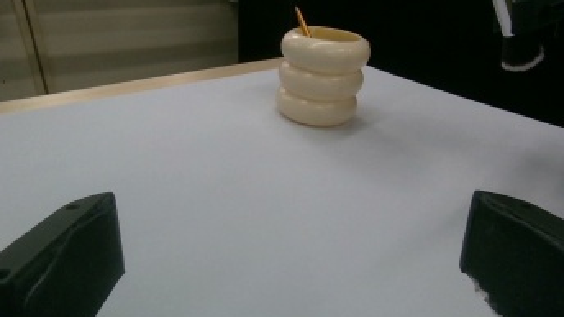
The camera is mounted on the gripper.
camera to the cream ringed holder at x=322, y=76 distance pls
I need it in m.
about 0.396 m
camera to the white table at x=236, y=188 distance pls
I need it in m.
about 0.313 m
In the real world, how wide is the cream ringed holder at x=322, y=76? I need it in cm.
about 9.6 cm
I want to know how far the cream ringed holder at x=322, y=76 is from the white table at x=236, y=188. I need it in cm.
about 17.3 cm
